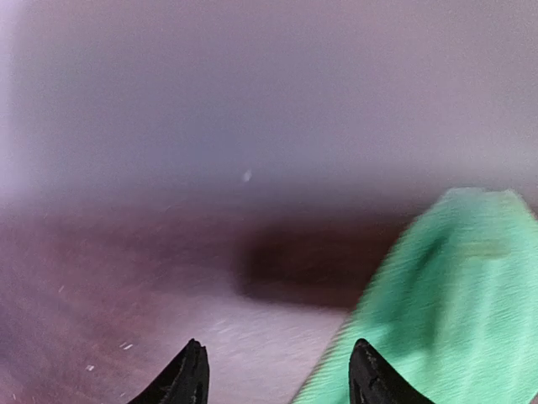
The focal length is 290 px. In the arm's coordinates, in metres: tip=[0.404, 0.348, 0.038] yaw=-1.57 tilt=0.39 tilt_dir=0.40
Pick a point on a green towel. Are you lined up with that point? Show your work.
Green towel: at (447, 309)
Spot straight below the gripper: (286, 323)
Error right in the image: about 0.073 m
Error up in the image: about 0.004 m
Image right, in the arm's axes = (cos(yaw), sin(yaw)) = (cos(-1.57), sin(-1.57)) = (0.001, -1.000)
Image up, in the arm's axes = (-sin(yaw), cos(yaw)) = (1.000, 0.001)
Move = error right * image right + error up * image up = 0.073 * (0.001, -1.000) + 0.004 * (1.000, 0.001) = (0.004, -0.073) m
New position = tip + move = (0.404, 0.348) + (0.004, -0.073) = (0.408, 0.275) m
Distance to move = sqrt(0.004^2 + (-0.073)^2) = 0.073 m
Lined up (within 0.02 m)? 0.073 >= 0.02, so no
